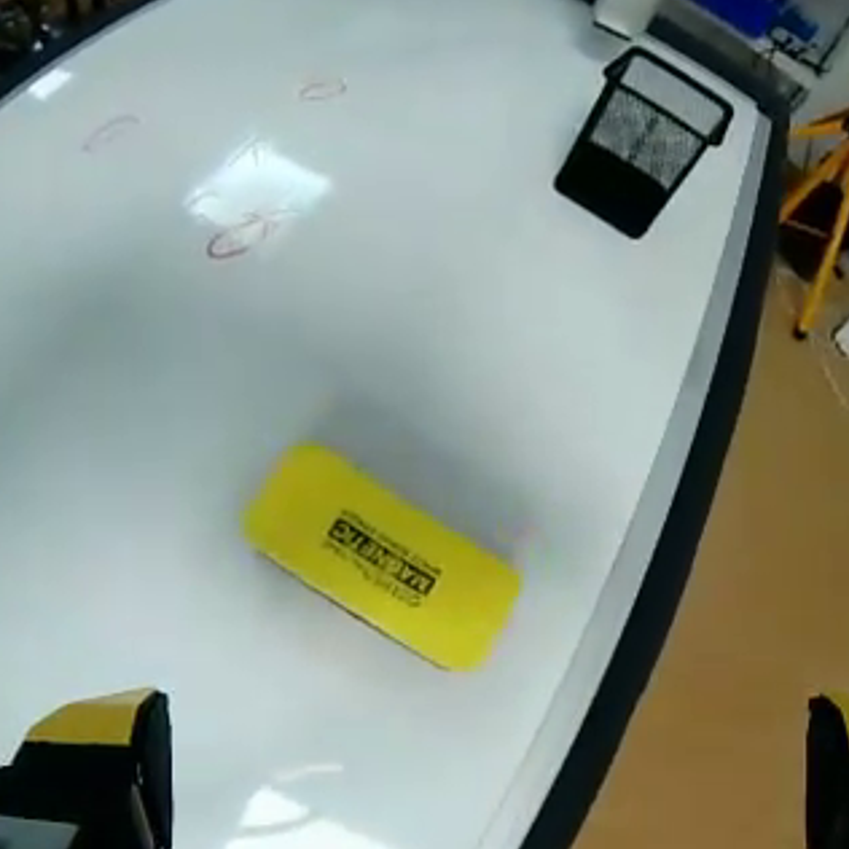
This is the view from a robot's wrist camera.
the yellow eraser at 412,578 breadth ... 2 inches
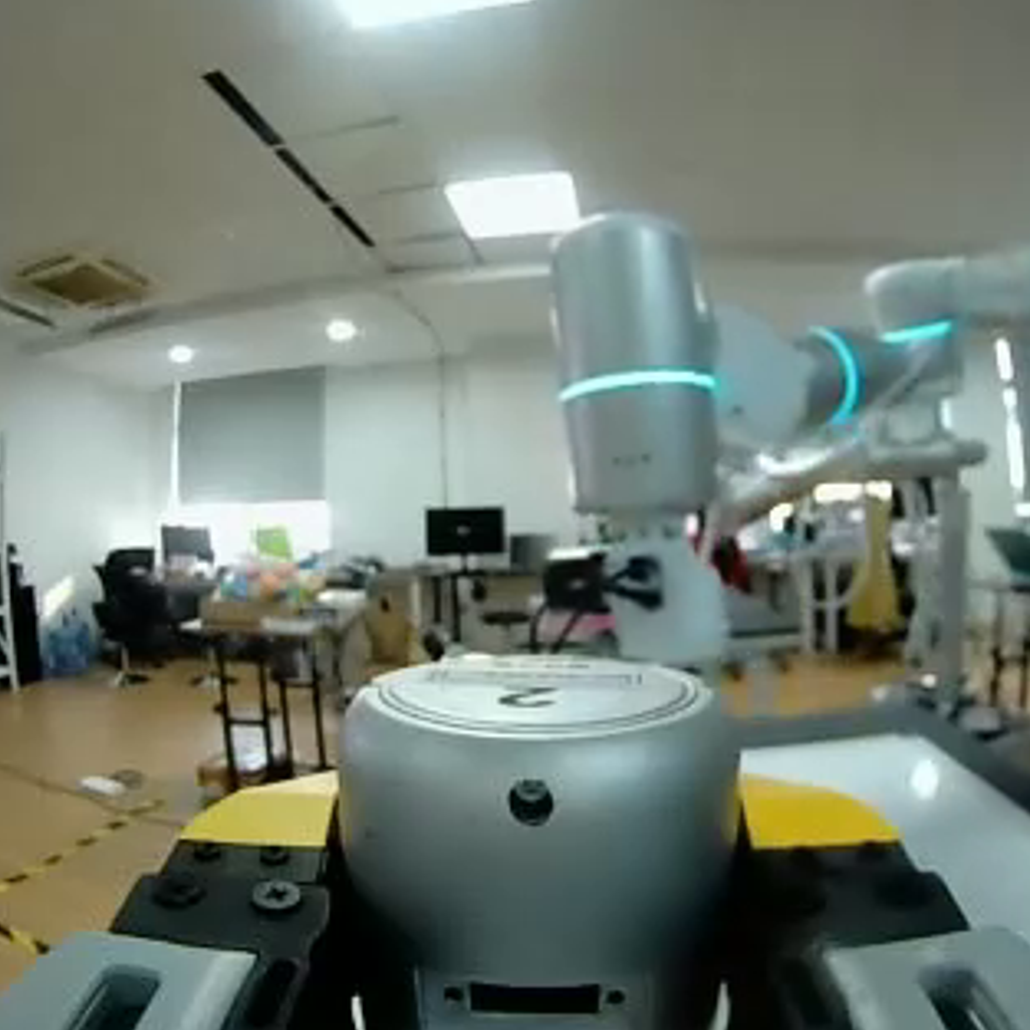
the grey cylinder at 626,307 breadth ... 4 inches
